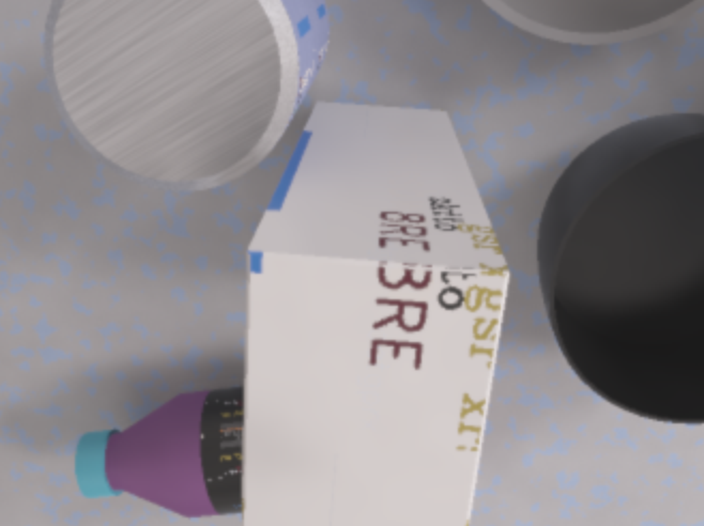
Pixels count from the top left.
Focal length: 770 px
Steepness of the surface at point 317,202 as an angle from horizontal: 90 degrees
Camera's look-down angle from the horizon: 68 degrees
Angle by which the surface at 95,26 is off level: 0 degrees
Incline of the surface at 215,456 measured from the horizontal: 29 degrees
